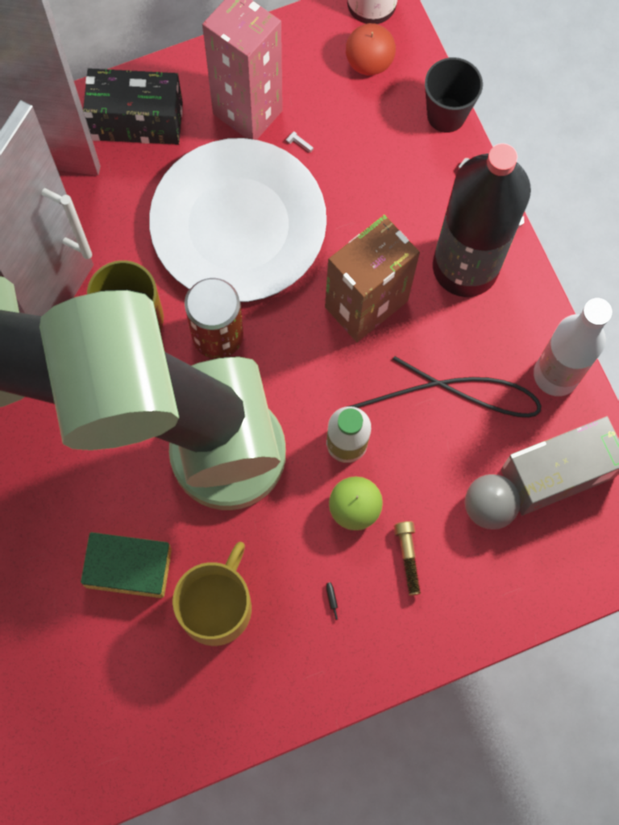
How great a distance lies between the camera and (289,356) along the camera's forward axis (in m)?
1.670

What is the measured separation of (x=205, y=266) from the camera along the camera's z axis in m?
1.695

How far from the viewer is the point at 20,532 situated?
160.4 cm

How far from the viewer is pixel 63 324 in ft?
3.909

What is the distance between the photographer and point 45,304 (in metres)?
1.600

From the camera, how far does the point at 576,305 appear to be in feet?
7.798

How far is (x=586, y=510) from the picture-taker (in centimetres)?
162.1

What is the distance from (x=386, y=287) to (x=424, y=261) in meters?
0.171

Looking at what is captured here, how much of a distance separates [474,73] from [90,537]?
30.24 inches

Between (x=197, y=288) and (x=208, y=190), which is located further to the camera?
(x=208, y=190)

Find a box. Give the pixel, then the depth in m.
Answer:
(244, 65), 1.566 m

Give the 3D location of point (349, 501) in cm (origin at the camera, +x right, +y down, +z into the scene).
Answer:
(4.8, 10.6, 156.0)

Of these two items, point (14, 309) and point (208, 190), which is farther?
point (208, 190)

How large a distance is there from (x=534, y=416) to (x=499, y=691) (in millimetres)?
713

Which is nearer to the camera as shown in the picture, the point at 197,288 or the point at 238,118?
the point at 197,288

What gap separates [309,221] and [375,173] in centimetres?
11.6

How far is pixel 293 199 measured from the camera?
5.640 feet

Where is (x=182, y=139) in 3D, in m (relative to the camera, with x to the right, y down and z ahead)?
(-0.170, -0.365, 1.750)
